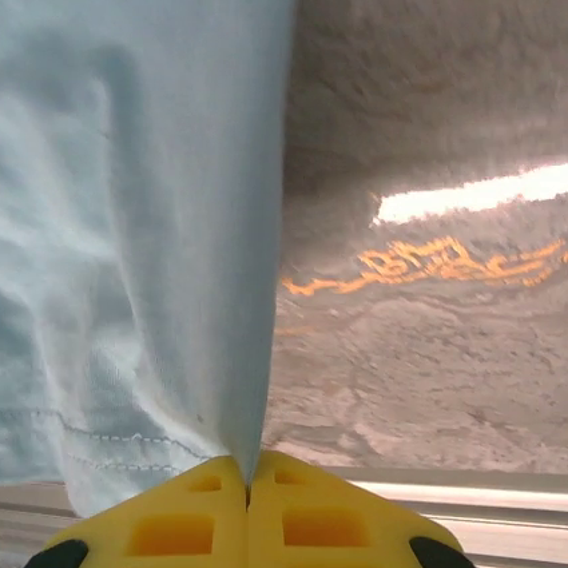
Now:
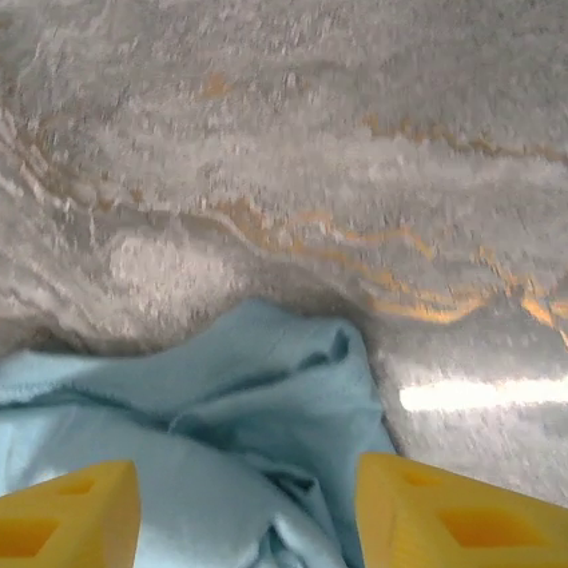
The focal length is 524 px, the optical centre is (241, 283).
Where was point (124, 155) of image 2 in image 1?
out of view
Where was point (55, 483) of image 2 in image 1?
on the gripper
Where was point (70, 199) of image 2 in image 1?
out of view
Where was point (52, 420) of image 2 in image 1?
out of view
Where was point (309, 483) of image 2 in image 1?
out of view
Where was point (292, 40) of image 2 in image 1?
out of view
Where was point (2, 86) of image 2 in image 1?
out of view
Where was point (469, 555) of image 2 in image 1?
on the gripper
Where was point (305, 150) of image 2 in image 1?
out of view
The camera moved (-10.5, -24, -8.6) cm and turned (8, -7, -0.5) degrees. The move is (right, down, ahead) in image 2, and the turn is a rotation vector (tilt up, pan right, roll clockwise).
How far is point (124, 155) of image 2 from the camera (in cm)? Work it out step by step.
Same point in image 1: out of view, so can't triangulate
Depth: about 17.6 cm
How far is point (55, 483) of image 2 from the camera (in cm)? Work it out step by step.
Same point in image 1: it moves with the camera, so can't triangulate
Depth: about 8.1 cm
